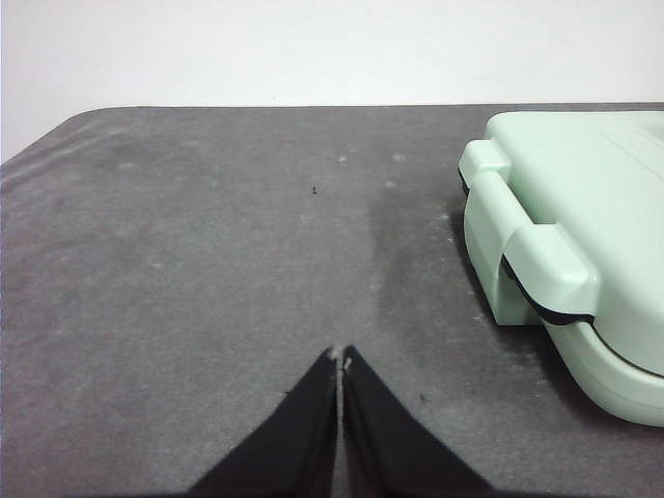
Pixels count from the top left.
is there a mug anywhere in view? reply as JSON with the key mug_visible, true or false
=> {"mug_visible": false}
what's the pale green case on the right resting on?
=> a dark grey tabletop
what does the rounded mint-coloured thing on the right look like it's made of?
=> It looks like it's made of hard plastic.
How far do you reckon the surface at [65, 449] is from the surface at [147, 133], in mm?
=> Approximately 450 mm.
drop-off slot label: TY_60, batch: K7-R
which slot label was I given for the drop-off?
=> The drop-off slot label is TY_60.
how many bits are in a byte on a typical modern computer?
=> eight bits
